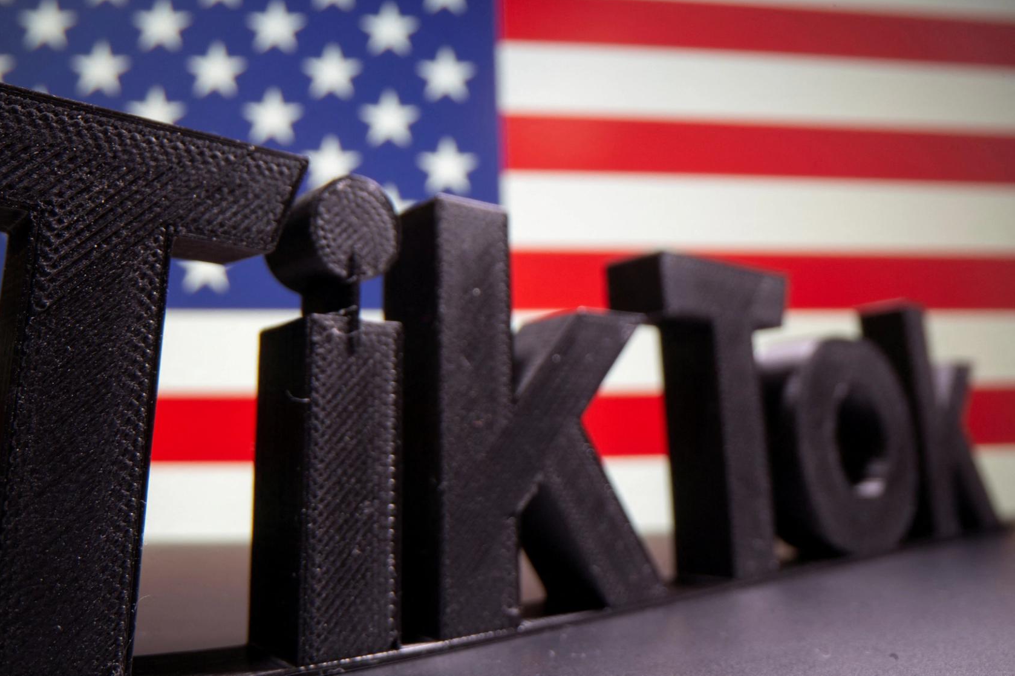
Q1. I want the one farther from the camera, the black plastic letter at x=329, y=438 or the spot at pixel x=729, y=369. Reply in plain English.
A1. The spot at pixel x=729, y=369 is further.

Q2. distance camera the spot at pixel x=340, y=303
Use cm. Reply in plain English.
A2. Around 8.9 centimetres.

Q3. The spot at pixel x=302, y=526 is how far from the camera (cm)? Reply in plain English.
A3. Estimated at 8.3 centimetres.

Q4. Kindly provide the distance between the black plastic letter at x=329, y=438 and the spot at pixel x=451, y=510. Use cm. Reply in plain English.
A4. They're about 1.6 centimetres apart.

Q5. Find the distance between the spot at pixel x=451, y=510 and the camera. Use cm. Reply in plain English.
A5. Looks like 9.2 centimetres.

